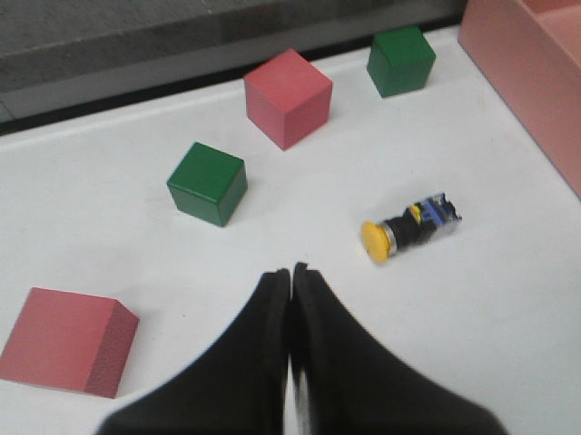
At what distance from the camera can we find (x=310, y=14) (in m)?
0.441

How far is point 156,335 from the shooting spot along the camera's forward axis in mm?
352

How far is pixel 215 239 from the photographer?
393 mm

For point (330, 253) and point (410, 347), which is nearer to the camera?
point (410, 347)

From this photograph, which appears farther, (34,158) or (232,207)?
(34,158)

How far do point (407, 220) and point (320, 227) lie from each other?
0.078 metres

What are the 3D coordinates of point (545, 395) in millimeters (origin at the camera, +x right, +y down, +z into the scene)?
(188, 147, 332)

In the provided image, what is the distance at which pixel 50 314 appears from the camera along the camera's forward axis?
301 millimetres

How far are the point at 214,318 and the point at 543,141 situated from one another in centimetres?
34.7

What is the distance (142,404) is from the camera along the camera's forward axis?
0.061 m

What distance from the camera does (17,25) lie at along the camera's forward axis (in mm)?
388

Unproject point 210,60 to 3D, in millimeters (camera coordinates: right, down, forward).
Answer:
(-82, -139, 451)

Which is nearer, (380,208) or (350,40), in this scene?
(380,208)

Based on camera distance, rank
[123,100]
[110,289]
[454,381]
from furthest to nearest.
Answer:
[123,100] → [110,289] → [454,381]

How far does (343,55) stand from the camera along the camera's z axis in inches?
19.87

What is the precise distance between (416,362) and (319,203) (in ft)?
0.512

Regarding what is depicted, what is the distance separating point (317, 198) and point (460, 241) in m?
0.132

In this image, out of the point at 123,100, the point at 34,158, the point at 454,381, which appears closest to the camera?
the point at 454,381

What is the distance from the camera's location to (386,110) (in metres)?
0.467

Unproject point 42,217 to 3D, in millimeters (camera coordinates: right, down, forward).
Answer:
(-223, 18, 403)

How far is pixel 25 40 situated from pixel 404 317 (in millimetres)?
391

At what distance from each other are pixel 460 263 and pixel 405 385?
34.3 cm

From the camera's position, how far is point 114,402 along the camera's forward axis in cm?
32.9
